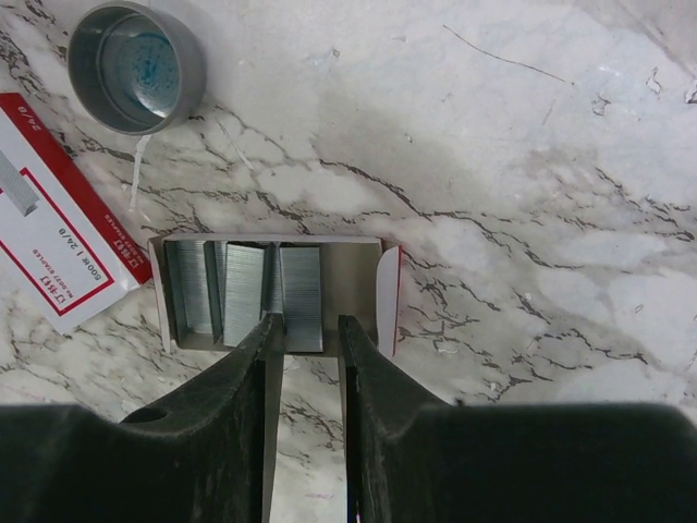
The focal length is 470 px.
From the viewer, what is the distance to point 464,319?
15.6 cm

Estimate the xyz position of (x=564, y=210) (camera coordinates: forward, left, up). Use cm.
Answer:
(14.0, -6.3, 1.5)

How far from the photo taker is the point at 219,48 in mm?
130

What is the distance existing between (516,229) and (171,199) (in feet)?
0.35

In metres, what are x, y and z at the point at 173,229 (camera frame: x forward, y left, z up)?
(0.151, 0.057, 0.010)

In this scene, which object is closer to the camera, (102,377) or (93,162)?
(93,162)

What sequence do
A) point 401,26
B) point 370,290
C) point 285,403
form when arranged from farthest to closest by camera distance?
point 285,403 > point 370,290 > point 401,26

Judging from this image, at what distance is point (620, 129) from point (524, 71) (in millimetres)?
31

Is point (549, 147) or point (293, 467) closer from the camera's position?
point (549, 147)

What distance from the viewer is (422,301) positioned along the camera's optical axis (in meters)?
0.15

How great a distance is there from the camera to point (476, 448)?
32 millimetres

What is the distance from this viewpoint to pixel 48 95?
138 millimetres

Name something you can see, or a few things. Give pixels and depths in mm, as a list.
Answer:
- red-and-white box (28,213): 141 mm
- staples (242,287): 147 mm

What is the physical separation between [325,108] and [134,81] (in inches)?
2.14

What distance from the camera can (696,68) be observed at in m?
0.12

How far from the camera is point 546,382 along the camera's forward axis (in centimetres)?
16.2

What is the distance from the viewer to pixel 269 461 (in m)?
0.11

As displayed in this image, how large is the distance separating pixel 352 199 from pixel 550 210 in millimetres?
58
